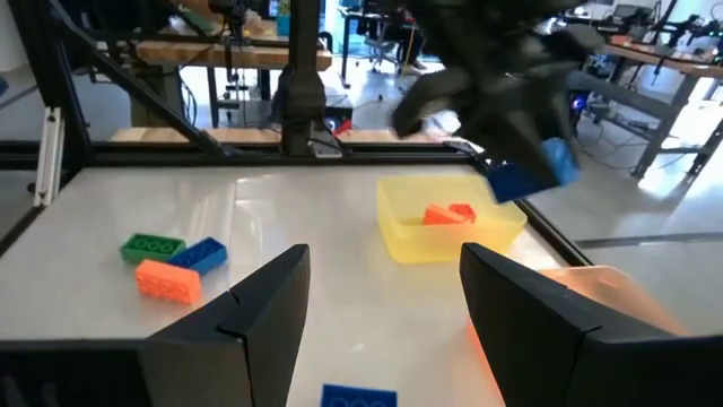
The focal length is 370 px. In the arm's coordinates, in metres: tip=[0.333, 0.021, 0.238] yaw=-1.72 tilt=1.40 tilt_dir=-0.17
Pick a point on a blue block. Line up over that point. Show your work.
Blue block: pixel (205, 256)
Where the gripper would land: below the picture
Gap right in the picture ≈ -0.173 m
Gap up in the picture ≈ 0.251 m
Picture right, in the arm's axes = (cos(yaw), sin(yaw)) = (cos(-1.72), sin(-1.72)) = (-0.149, -0.989)
Picture up, in the arm's axes = (-sin(yaw), cos(yaw)) = (0.989, -0.149)
Move = gap right · picture right + gap up · picture up = -0.173 · (-0.149, -0.989) + 0.251 · (0.989, -0.149) = (0.274, 0.134) m
New position = tip + move = (0.333, 0.021) + (0.274, 0.134) = (0.607, 0.155) m
Distance to move = √(0.274² + 0.134²) = 0.305 m
Lined up already (within 0.02 m)? 0.305 ≥ 0.02, so no
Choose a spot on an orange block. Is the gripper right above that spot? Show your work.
Orange block: pixel (166, 282)
Where the gripper would land: below the picture
Gap right in the picture ≈ -0.195 m
Gap up in the picture ≈ 0.200 m
Picture right, in the arm's axes = (cos(yaw), sin(yaw)) = (cos(-1.72), sin(-1.72)) = (-0.149, -0.989)
Picture up, in the arm's axes = (-sin(yaw), cos(yaw)) = (0.989, -0.149)
Move = gap right · picture right + gap up · picture up = -0.195 · (-0.149, -0.989) + 0.200 · (0.989, -0.149) = (0.227, 0.163) m
New position = tip + move = (0.333, 0.021) + (0.227, 0.163) = (0.560, 0.184) m
Distance to move = √(0.227² + 0.163²) = 0.279 m
Lined up (within 0.02 m)? 0.279 ≥ 0.02, so no
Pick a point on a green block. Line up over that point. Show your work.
Green block: pixel (147, 247)
Where the gripper would land: below the picture
Gap right in the picture ≈ -0.245 m
Gap up in the picture ≈ 0.262 m
Picture right, in the arm's axes = (cos(yaw), sin(yaw)) = (cos(-1.72), sin(-1.72)) = (-0.149, -0.989)
Picture up, in the arm's axes = (-sin(yaw), cos(yaw)) = (0.989, -0.149)
Move = gap right · picture right + gap up · picture up = -0.245 · (-0.149, -0.989) + 0.262 · (0.989, -0.149) = (0.296, 0.203) m
New position = tip + move = (0.333, 0.021) + (0.296, 0.203) = (0.629, 0.224) m
Distance to move = √(0.296² + 0.203²) = 0.359 m
Lined up already (within 0.02 m)? 0.359 ≥ 0.02, so no
